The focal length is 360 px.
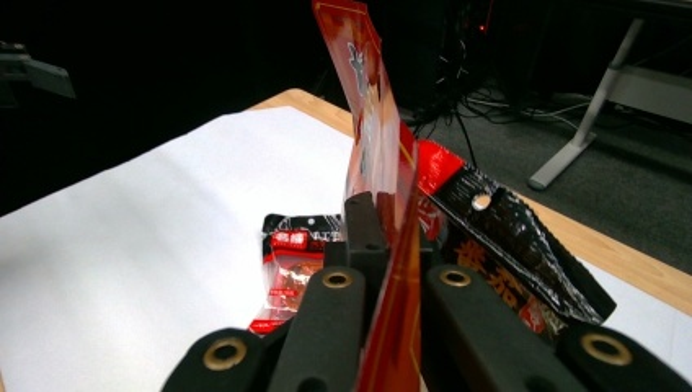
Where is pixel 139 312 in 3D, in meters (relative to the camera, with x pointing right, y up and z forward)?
(-0.220, -0.125, 0.377)

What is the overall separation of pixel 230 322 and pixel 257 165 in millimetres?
258

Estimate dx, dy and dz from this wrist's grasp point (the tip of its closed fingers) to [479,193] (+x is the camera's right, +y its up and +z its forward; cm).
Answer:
(6.5, 0.8, 8.4)

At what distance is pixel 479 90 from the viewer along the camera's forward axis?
6.714 feet

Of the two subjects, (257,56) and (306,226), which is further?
(257,56)

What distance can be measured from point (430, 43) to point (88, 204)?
4.812ft

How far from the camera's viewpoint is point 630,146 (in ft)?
5.331

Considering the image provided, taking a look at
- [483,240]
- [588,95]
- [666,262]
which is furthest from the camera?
[588,95]

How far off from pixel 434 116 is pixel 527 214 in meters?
1.728

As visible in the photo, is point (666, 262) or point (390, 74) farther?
point (390, 74)

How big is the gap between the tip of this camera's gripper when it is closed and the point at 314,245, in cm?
31.3

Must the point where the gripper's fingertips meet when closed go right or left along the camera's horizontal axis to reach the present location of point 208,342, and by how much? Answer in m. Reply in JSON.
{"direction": "left", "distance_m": 0.031}

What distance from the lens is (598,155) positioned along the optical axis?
158.3 cm

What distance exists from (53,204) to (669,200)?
189.2 cm

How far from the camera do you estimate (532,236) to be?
6.74 inches

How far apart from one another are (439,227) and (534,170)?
1.503 m

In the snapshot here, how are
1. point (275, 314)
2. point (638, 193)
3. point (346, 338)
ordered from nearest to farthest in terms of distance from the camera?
1. point (346, 338)
2. point (275, 314)
3. point (638, 193)

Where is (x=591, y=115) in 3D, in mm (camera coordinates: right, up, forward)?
(1036, 340, 1482)

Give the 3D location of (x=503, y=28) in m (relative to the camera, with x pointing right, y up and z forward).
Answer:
(0.813, 0.861, 1.814)

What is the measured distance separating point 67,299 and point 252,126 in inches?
14.43

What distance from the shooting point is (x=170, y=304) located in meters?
0.383

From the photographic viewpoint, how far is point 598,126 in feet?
5.729

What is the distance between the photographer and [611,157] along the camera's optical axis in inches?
61.93

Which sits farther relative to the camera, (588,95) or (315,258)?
(588,95)

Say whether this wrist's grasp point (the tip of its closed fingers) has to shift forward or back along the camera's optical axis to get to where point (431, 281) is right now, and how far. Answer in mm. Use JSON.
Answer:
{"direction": "back", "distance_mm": 42}

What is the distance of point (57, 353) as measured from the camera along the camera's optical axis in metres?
0.349

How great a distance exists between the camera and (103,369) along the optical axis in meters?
0.335
